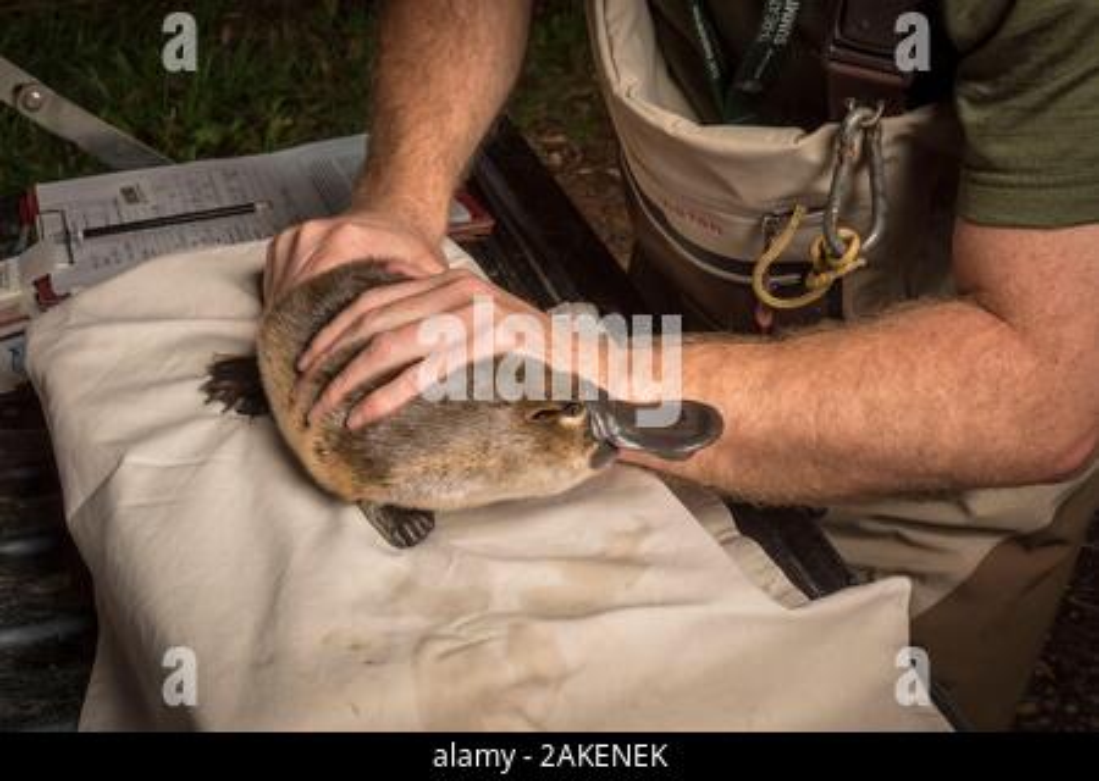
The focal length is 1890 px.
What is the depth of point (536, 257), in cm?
127.7
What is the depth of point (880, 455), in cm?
107.7
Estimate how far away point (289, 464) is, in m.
1.025
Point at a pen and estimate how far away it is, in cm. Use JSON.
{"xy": [172, 220], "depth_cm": 132.9}
